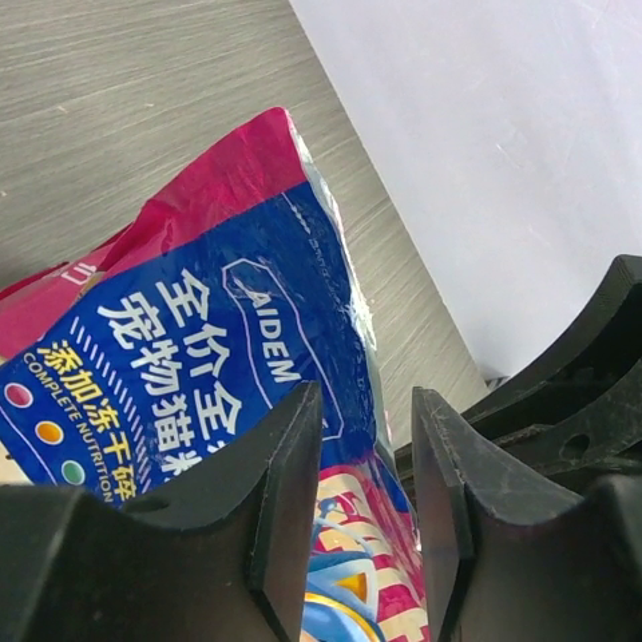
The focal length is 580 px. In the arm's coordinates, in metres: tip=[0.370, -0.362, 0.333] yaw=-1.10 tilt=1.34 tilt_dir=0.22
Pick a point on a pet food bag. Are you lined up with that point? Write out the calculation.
Pet food bag: at (109, 371)
Spot straight below the gripper: (166, 439)
Gap right in the picture ~ -0.019 m
Gap up in the picture ~ 0.026 m
Picture right, in the arm's axes = (cos(yaw), sin(yaw)) = (cos(-1.10), sin(-1.10)) = (0.454, -0.891)
Picture up, in the arm's axes = (-sin(yaw), cos(yaw)) = (0.891, 0.454)
Move = gap right * picture right + gap up * picture up = -0.019 * (0.454, -0.891) + 0.026 * (0.891, 0.454) = (0.015, 0.029) m
Goal = tip + move = (0.370, -0.362) + (0.015, 0.029) = (0.385, -0.333) m
Length of the move = sqrt(0.015**2 + 0.029**2) = 0.033 m
Lined up (within 0.02 m)? 0.033 >= 0.02, so no
